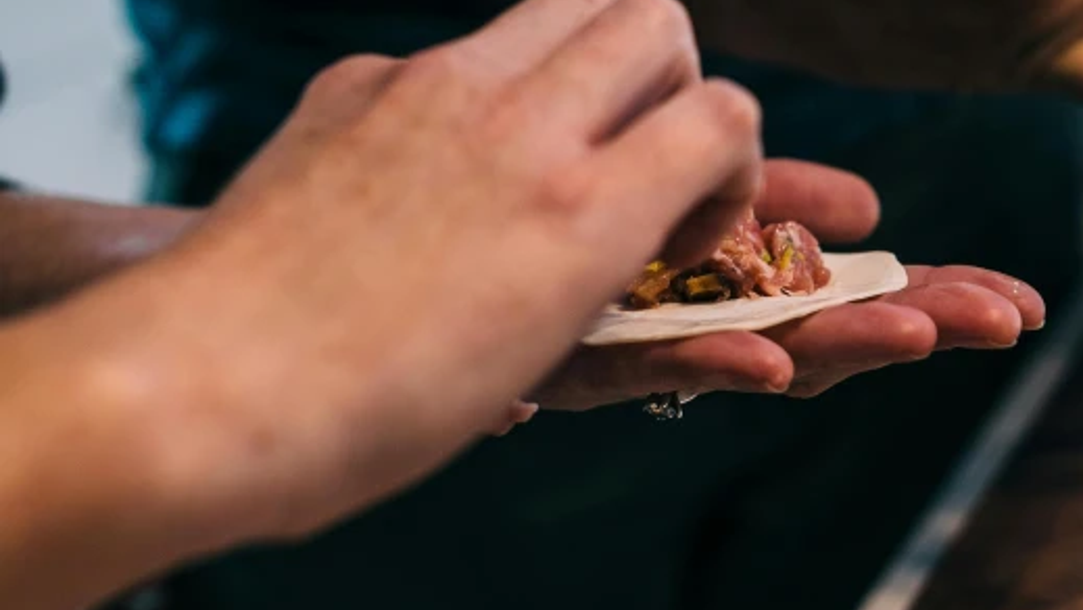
Checking point [266, 379] against the pinch of filling, the farther from the camera turns out to be the pinch of filling.
The camera depth at the round dough wrapper seen at [754, 310] is 63.6 cm.
Measured from the camera, point [973, 303] sits behind point [138, 335] by 12.6 cm.
The distance between the lens and point [161, 381] is 49.4 cm.
distance from the round dough wrapper seen at [754, 310] to the pinch of filling seen at [739, 268] is roughly 3.1 cm
